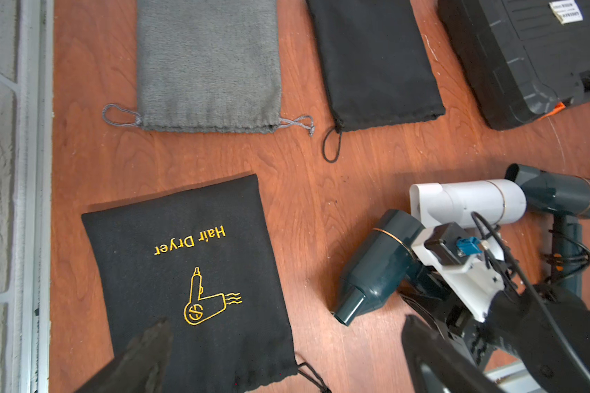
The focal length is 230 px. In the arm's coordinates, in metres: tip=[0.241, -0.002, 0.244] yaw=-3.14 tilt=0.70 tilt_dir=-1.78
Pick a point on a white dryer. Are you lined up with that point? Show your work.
White dryer: at (473, 204)
Where the gripper would land, going straight down: (260, 268)
Gap right in the image ≈ 0.292 m
Gap up in the image ≈ 0.080 m
Image right, in the arm's axes = (cos(yaw), sin(yaw)) = (cos(-3.14), sin(-3.14)) = (-1.000, -0.002)
Image up, in the arm's axes = (-sin(yaw), cos(yaw)) = (0.002, -1.000)
Move = gap right × image right + gap up × image up = 0.292 × (-1.000, -0.002) + 0.080 × (0.002, -1.000) = (-0.292, -0.081) m
Target = tip + move = (0.241, -0.002) + (-0.292, -0.081) = (-0.051, -0.083) m
Length of the move = √((-0.292)² + (-0.081)²) = 0.303 m
Lined up (within 0.02 m)? 0.303 ≥ 0.02, so no
